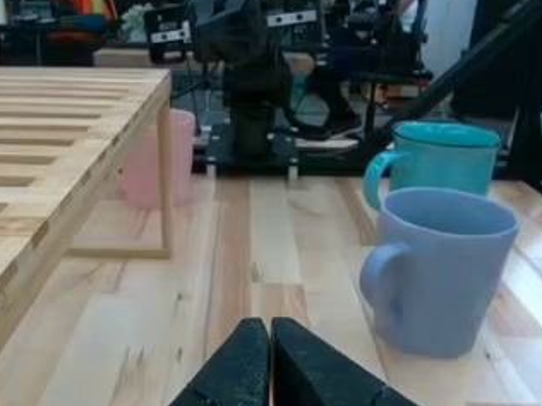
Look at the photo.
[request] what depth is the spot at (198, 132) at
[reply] 882 mm.
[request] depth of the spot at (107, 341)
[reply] 408 mm.
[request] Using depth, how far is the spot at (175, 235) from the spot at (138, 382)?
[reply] 250 mm.
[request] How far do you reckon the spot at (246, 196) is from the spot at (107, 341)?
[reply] 359 mm.
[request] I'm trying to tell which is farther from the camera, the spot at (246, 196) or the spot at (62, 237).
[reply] The spot at (246, 196).
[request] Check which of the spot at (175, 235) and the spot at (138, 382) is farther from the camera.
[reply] The spot at (175, 235).
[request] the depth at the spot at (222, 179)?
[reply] 802 mm.
